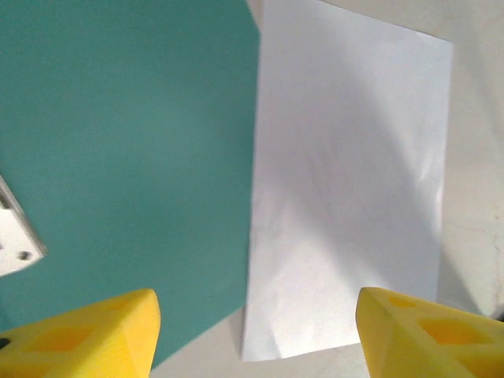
Q1. After a pan to centre the paper at (352, 106) that stops halfway, on which side of centre does the paper at (352, 106) remain, left or right? Return JSON.
A1. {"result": "right"}

Q2. After the wrist spins the camera 180 degrees about its viewing axis, where does the green folder appear, right or left? Return JSON.
A2. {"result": "right"}

Q3. If we cropped this photo down to only its right half, would the green folder still be in it? Return JSON.
A3. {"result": "no"}

Q4. With the gripper at the image centre, which of its sides is more likely to bump the paper at (352, 106), right or left? Return JSON.
A4. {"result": "right"}

